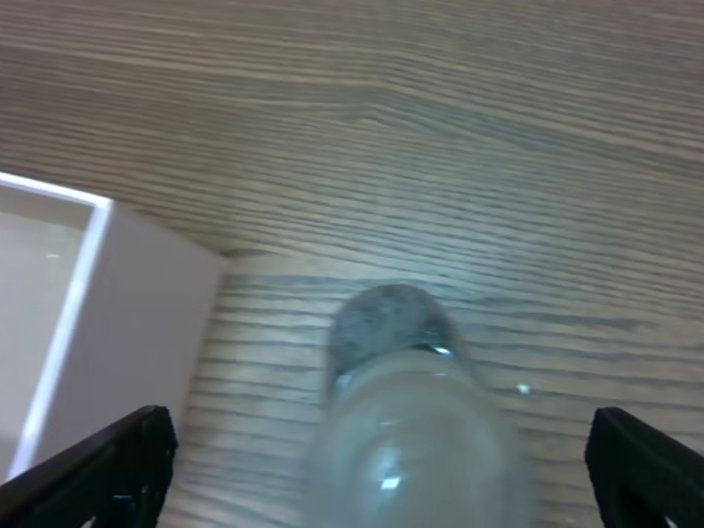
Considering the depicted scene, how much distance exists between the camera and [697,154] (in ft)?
0.773

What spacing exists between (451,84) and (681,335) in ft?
0.566

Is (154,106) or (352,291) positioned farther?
(154,106)

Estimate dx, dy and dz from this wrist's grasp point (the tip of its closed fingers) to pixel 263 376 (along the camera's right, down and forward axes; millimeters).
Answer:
(-48, 21, 144)

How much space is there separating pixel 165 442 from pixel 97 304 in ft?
0.250

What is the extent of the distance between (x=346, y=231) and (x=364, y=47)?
10.6 centimetres

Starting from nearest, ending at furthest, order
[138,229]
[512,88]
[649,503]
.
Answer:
1. [649,503]
2. [138,229]
3. [512,88]

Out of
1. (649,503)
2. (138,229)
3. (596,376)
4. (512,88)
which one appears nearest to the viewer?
(649,503)

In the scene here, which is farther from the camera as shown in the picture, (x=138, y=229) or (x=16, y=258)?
(x=16, y=258)

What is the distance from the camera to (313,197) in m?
0.253

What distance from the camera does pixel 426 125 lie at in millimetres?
254

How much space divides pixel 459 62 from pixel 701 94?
0.128 m

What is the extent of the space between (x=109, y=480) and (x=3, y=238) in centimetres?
24.3

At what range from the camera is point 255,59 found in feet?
0.891

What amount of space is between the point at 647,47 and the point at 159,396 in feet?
0.990

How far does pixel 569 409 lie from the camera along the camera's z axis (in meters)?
0.221

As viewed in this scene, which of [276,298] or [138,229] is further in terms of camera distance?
[276,298]

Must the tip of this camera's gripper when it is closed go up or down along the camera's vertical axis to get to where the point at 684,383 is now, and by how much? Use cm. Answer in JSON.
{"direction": "down", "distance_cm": 2.2}

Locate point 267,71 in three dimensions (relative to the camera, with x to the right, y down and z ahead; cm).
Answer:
(-4.7, -10.9, 27.0)

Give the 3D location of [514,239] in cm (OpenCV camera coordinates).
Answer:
(8.2, -1.2, 23.8)

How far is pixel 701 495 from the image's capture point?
0.196ft

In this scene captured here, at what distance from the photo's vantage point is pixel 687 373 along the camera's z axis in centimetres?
21.8

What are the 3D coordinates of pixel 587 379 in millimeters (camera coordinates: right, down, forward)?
(113, 55, 222)

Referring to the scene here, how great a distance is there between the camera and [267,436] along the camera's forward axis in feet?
0.766

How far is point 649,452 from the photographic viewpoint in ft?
0.234

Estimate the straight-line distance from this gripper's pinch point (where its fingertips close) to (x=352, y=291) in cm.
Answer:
14.9

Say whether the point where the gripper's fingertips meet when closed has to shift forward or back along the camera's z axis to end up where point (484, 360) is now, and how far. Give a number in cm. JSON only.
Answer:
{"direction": "forward", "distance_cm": 13.4}
